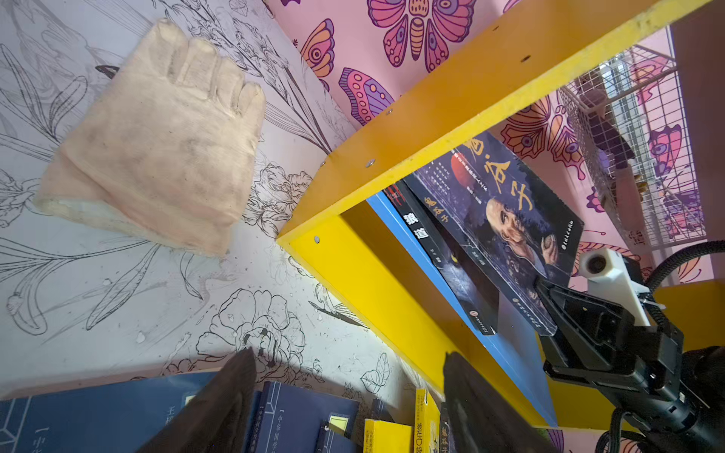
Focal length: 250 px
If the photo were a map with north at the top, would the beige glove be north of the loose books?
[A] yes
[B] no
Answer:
[A]
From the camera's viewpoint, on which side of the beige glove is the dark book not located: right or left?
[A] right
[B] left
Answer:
[B]
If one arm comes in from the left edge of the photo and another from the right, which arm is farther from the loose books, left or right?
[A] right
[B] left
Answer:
[A]
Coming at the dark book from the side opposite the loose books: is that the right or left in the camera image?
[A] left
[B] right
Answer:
[B]
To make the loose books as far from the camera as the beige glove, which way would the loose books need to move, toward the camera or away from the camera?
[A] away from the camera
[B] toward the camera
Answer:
[A]
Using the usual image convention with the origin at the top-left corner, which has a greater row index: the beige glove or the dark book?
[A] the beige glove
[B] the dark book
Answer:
[B]
